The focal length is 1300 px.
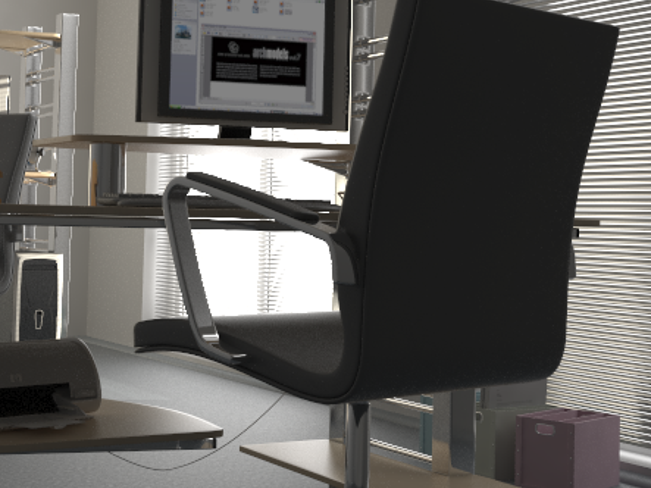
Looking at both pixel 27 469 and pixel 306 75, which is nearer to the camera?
pixel 306 75

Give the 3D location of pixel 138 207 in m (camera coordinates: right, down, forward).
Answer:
(-0.33, -0.07, 2.33)

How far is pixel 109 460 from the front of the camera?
3867mm

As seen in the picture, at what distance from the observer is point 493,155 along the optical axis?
1.98 m

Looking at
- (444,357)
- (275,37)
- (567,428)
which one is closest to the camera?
(444,357)

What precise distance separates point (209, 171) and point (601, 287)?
2.76 meters

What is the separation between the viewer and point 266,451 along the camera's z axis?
3293 mm

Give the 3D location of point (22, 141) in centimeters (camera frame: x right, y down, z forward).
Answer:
(-99, -33, 424)

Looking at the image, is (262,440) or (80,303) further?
(80,303)

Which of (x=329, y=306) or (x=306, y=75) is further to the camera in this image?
(x=329, y=306)

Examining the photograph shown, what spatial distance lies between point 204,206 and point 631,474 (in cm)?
180

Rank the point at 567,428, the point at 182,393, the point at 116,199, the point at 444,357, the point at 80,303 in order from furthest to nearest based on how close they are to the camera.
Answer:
the point at 80,303, the point at 182,393, the point at 567,428, the point at 116,199, the point at 444,357

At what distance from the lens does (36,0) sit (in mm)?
7274

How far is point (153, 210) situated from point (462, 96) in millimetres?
696

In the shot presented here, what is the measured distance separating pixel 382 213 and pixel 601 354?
7.42ft

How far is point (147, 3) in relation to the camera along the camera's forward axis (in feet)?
9.81

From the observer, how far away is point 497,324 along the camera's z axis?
205cm

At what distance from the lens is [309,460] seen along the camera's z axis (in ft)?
10.5

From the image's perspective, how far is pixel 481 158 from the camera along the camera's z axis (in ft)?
6.45

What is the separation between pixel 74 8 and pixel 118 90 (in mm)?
630

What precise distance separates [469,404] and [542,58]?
127 centimetres

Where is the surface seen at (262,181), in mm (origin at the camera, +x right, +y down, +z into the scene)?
(-283, -280, 5818)

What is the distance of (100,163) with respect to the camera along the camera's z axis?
9.20 feet
